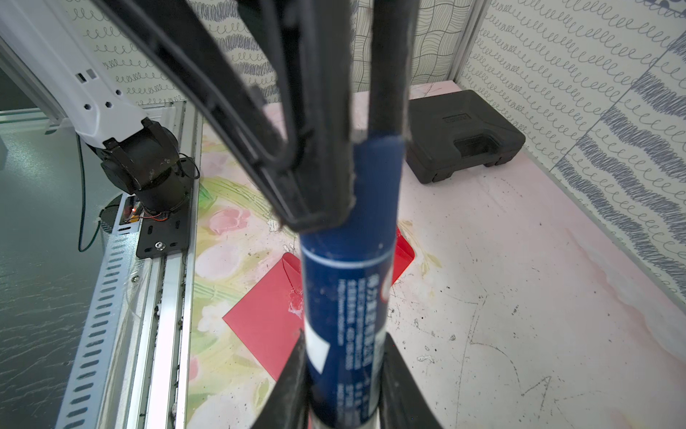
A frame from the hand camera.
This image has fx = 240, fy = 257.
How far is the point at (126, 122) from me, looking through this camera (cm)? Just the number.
29.8
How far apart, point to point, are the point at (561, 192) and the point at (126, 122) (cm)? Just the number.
75.2
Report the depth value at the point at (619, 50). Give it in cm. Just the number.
41.3
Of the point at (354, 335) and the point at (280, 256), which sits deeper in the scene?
point at (280, 256)
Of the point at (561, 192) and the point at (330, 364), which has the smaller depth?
point at (330, 364)
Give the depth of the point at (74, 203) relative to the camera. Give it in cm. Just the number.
41.2
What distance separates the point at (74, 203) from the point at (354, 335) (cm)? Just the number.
58.4
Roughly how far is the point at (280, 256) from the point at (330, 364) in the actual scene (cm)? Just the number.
33.7
